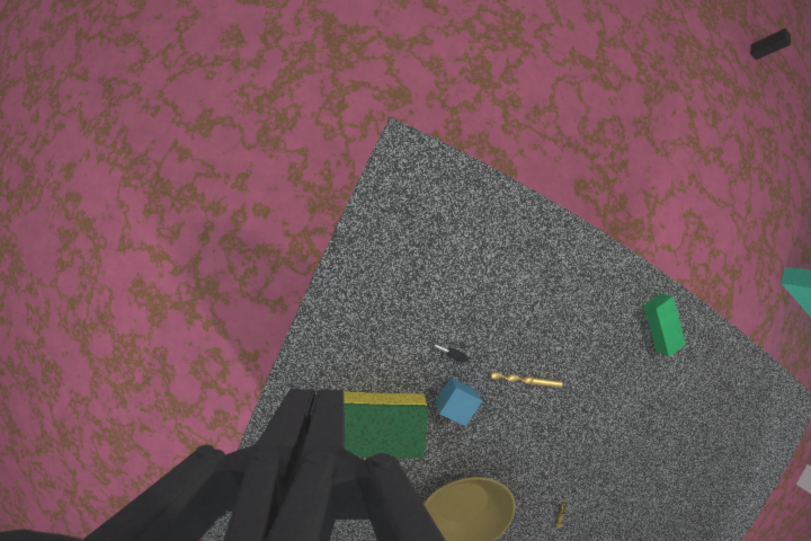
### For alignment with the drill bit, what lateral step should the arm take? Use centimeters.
right: 20.3

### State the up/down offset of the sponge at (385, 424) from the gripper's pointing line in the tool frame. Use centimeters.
down: 14.5

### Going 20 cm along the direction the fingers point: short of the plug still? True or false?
True

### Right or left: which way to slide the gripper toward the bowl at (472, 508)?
right

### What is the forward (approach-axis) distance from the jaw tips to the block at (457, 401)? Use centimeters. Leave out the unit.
26.6

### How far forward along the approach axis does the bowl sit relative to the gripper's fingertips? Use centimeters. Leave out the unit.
29.1

